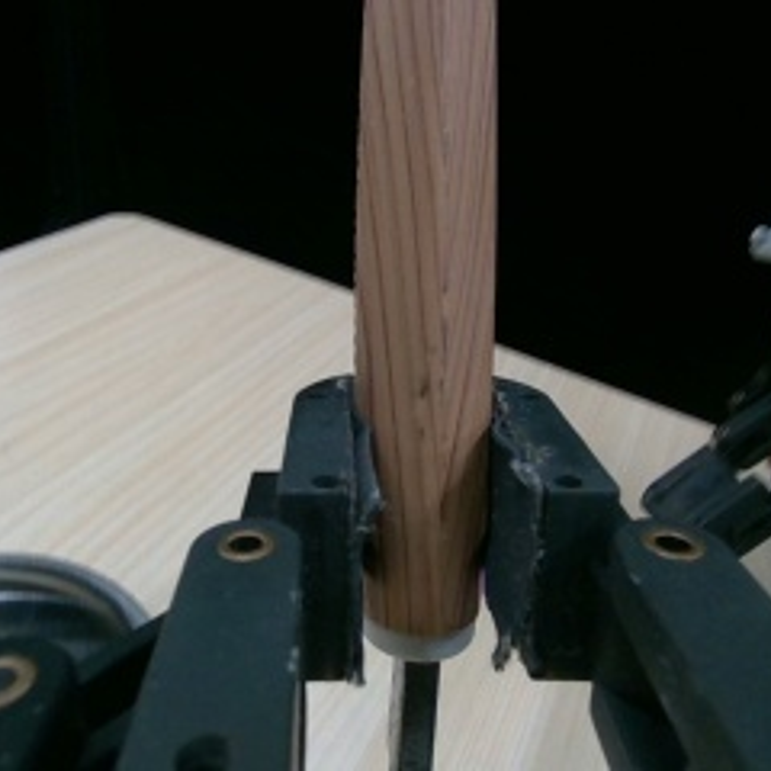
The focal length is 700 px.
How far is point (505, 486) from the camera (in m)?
0.090
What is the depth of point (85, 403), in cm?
39.7
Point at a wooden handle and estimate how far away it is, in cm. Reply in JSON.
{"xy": [428, 65], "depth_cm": 8.6}
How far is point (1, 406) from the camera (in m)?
0.382
